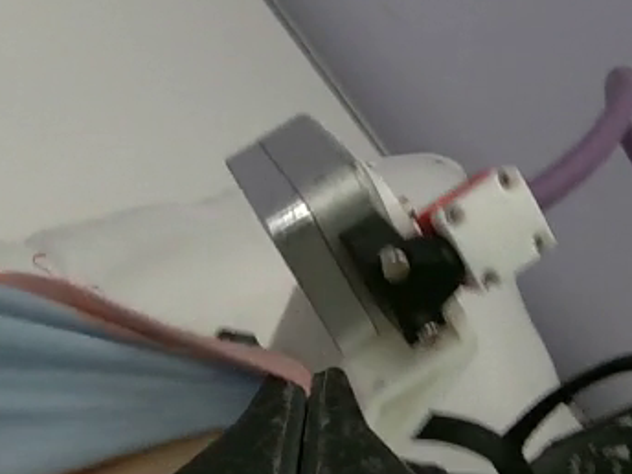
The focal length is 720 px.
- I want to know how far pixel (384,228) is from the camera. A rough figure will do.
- Roughly 136 mm.
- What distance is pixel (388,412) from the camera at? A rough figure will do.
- Roughly 149 mm.
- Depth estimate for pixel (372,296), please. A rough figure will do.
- Roughly 140 mm.
